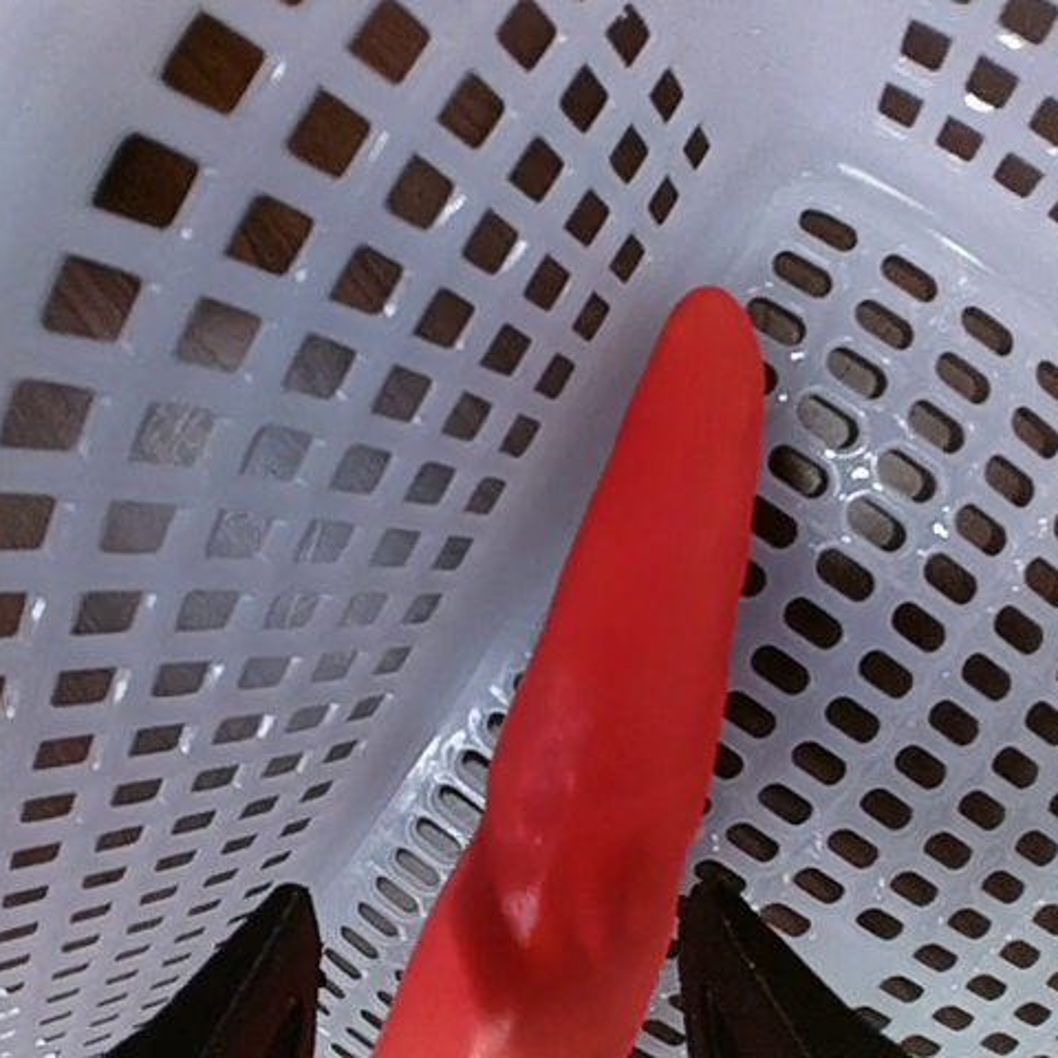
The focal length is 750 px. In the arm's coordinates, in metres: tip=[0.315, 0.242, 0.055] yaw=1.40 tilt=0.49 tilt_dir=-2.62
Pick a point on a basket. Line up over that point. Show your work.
Basket: at (73, 607)
Spot straight below the gripper: (567, 808)
Error right in the picture ≈ -0.030 m
Error up in the picture ≈ 0.049 m
Picture right, in the arm's axes = (cos(yaw), sin(yaw)) = (cos(1.40), sin(1.40)) = (0.170, 0.985)
Picture up, in the arm's axes = (-sin(yaw), cos(yaw)) = (-0.985, 0.170)
Move = error right × picture right + error up × picture up = -0.030 × (0.170, 0.985) + 0.049 × (-0.985, 0.170) = (-0.053, -0.021) m
New position = tip + move = (0.315, 0.242) + (-0.053, -0.021) = (0.262, 0.221) m
Distance to move = √((-0.053)² + (-0.021)²) = 0.057 m
Lined up before moving (within 0.02 m)? 0.057 ≥ 0.02, so no
